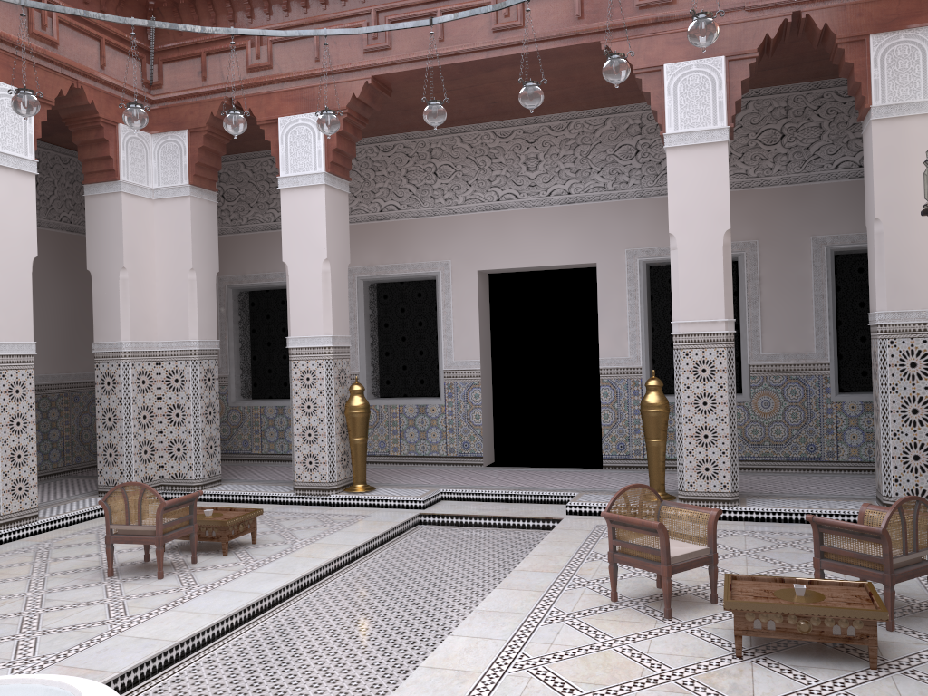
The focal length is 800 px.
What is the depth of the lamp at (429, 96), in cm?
266.1
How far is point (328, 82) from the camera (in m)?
2.686
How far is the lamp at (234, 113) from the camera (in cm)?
269.8
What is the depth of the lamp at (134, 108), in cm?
259.8
